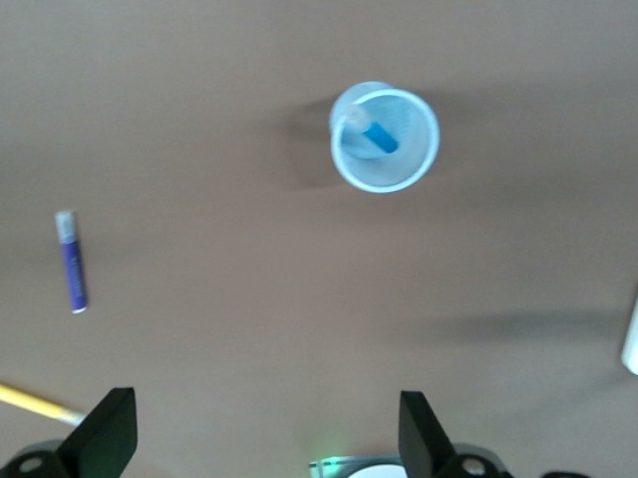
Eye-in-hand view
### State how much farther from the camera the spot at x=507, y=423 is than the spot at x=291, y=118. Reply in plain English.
The front-to-back separation from the spot at x=291, y=118 back to the spot at x=507, y=423 is 0.207 metres.

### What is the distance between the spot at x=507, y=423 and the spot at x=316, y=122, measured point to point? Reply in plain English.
Straight-line distance, the spot at x=507, y=423 to the spot at x=316, y=122: 0.531 metres.

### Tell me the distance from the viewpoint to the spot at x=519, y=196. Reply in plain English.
In camera coordinates, the spot at x=519, y=196 has a depth of 0.521 metres.

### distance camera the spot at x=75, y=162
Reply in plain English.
From the viewpoint of this photo, the spot at x=75, y=162 is 0.476 metres away.

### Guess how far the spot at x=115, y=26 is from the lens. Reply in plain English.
The picture puts the spot at x=115, y=26 at a depth of 0.422 metres.

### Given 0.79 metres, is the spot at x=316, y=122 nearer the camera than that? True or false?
true

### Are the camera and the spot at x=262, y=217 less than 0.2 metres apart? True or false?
false

